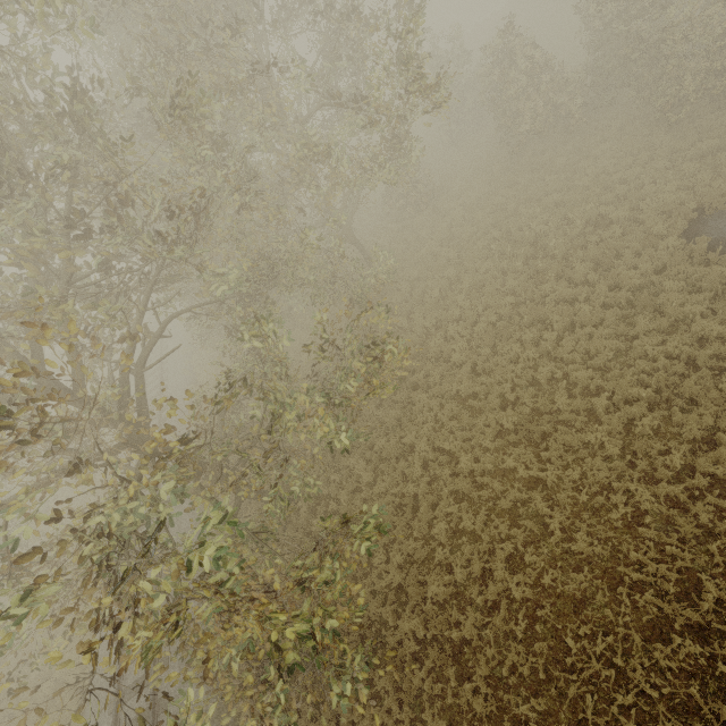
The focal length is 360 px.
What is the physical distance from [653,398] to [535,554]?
5.41 metres

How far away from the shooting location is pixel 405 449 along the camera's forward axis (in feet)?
42.4

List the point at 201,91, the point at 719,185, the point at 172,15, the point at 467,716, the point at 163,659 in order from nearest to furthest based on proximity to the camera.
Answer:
the point at 201,91, the point at 467,716, the point at 172,15, the point at 163,659, the point at 719,185

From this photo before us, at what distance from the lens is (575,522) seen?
9258mm

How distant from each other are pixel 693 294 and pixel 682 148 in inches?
318

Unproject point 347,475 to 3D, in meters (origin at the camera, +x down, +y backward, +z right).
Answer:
(4.13, -13.28, -0.56)

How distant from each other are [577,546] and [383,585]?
17.2 ft

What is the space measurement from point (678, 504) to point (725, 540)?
100 centimetres

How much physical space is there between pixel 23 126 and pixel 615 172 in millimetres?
20320

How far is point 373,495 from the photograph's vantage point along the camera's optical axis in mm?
12398

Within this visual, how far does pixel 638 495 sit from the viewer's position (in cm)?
897

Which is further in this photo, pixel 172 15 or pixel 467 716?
pixel 172 15

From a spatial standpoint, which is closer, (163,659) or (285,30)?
(163,659)

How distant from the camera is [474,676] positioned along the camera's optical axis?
27.7ft

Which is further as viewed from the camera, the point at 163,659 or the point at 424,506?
the point at 163,659

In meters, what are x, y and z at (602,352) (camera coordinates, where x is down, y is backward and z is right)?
(-0.34, -11.41, 7.54)

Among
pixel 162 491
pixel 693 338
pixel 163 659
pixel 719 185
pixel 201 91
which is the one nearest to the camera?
pixel 162 491

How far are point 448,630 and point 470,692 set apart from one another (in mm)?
1267

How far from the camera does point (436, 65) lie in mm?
22766

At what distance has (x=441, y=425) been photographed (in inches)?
511

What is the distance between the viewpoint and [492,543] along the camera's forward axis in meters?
10.0

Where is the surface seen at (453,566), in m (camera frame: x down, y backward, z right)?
(5.71, -10.17, 2.53)

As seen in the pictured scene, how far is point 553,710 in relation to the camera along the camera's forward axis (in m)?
7.68
